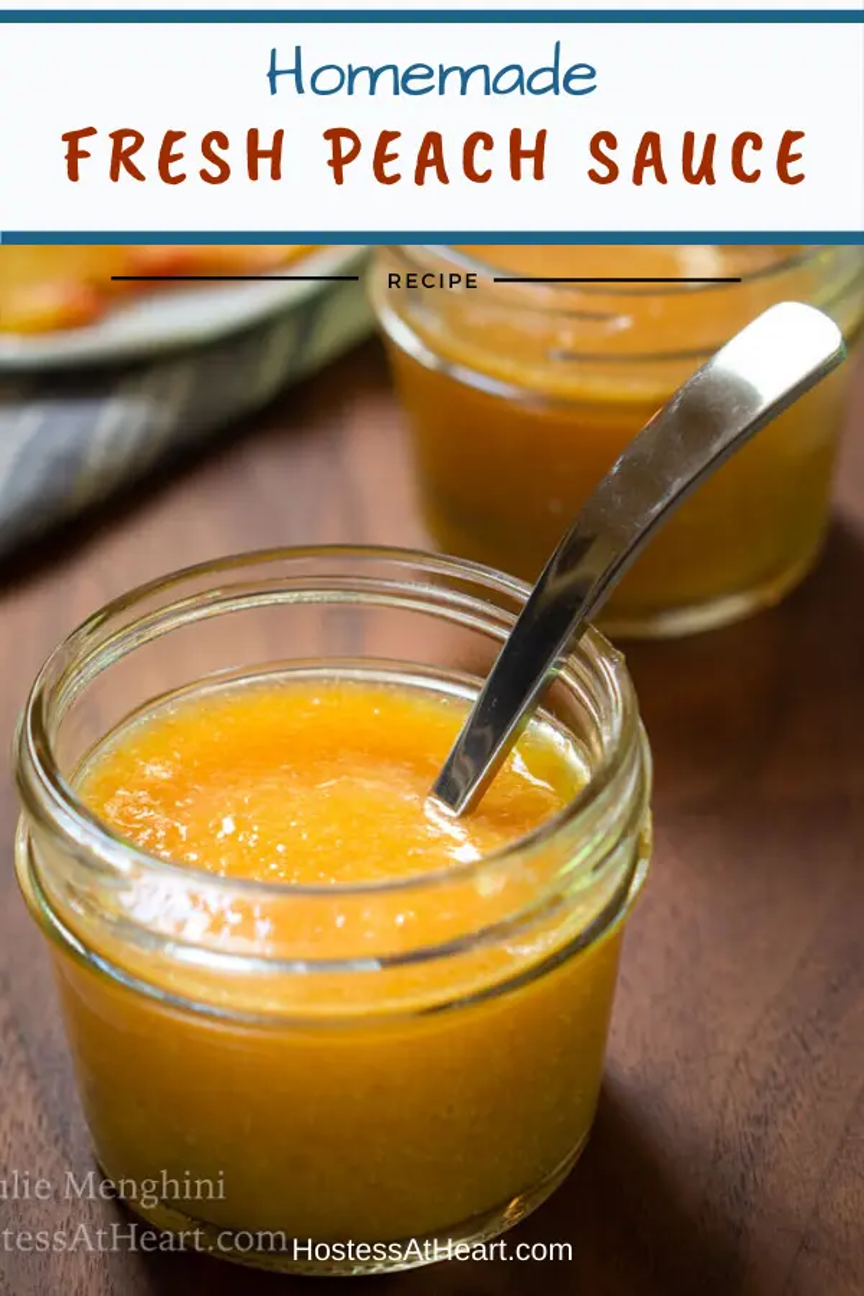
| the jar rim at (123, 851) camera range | 29 cm. |
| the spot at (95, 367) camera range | 47 cm. |
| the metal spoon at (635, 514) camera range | 32 cm. |
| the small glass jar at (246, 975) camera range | 29 cm. |
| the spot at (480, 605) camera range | 33 cm. |
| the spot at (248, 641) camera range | 34 cm. |
